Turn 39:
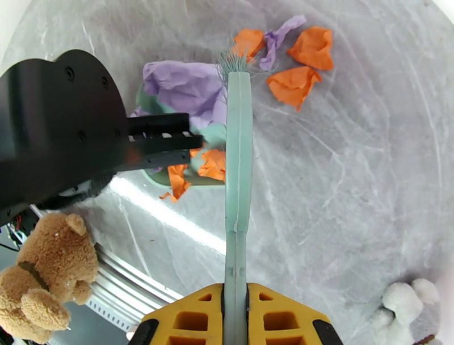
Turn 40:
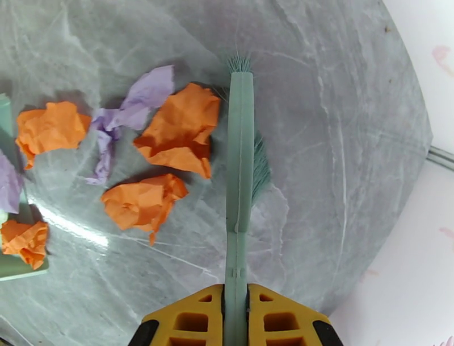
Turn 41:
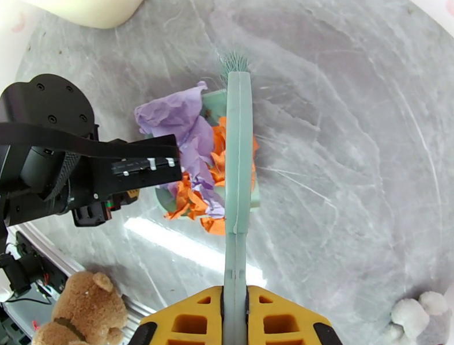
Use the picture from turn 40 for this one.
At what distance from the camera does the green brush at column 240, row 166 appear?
Somewhere near 85 millimetres.
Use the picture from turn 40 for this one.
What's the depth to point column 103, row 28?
119 millimetres or so.
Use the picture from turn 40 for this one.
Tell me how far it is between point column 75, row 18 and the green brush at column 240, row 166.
~152 millimetres
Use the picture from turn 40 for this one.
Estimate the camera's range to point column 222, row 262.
I'd estimate 229 millimetres.
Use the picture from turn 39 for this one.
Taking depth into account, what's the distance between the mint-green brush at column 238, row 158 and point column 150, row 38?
Straight line: 278 millimetres.
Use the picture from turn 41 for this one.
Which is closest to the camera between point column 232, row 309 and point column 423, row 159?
That would be point column 232, row 309.
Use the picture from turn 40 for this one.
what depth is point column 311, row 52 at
It's roughly 193 millimetres from the lens.
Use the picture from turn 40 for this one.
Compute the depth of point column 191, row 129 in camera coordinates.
That's 164 millimetres.
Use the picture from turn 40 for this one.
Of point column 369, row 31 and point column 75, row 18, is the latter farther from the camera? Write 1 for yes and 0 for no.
0
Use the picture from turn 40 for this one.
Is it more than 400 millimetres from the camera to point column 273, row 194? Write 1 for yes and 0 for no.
0
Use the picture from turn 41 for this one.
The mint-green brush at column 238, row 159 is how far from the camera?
That's 85 millimetres.
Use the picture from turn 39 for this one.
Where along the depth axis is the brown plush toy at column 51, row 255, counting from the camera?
About 239 millimetres.
